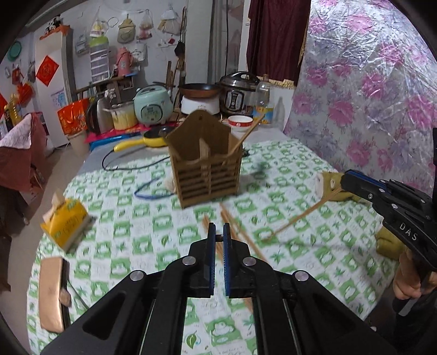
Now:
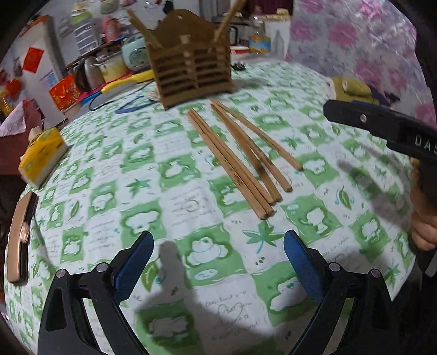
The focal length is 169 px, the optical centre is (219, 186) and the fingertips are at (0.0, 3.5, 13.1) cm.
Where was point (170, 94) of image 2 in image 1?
[188, 197]
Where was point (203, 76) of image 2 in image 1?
[216, 183]
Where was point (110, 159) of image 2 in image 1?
[143, 256]
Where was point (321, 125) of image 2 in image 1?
[302, 237]
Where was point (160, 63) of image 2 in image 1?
[182, 174]
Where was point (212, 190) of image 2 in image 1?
[224, 295]
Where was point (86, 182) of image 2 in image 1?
[125, 272]
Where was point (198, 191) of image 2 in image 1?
[216, 296]
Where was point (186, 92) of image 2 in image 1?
[201, 196]
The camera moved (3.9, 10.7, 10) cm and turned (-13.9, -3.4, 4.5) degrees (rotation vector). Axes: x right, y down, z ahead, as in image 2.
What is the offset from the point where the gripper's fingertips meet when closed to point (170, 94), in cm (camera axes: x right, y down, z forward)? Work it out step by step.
Same point in image 1: (188, 197)
Lens distortion: too large to triangulate
Estimated depth: about 26.0 cm
Right of the camera: about -8.7 cm
Down from the camera: about -16.5 cm
From the fingertips = (right, down, depth) - fingertips = (-8.7, -16.5, 26.0) - (0.0, 3.5, 13.1) = (-8.7, -20.0, 12.9) cm
Is that point where the fingertips would close? no
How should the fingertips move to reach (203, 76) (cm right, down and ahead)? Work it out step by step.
Same point in image 1: (216, 183)
Lens distortion: too large to triangulate
Estimated depth: about 25.8 cm
Right of the camera: about -2.8 cm
Down from the camera: about -20.0 cm
From the fingertips = (right, down, depth) - fingertips = (-2.8, -20.0, 25.8) - (0.0, 3.5, 13.1) = (-2.8, -23.5, 12.7) cm
Is that point where the fingertips would close? no
